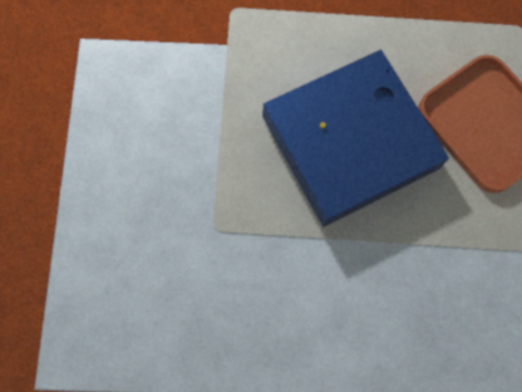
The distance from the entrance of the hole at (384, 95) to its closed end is 1.0 cm.
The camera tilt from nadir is 16 deg.
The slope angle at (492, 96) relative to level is 0 deg.
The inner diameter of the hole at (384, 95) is 3.0 cm.
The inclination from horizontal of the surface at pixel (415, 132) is 0 deg.
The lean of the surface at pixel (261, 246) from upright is 90 deg.
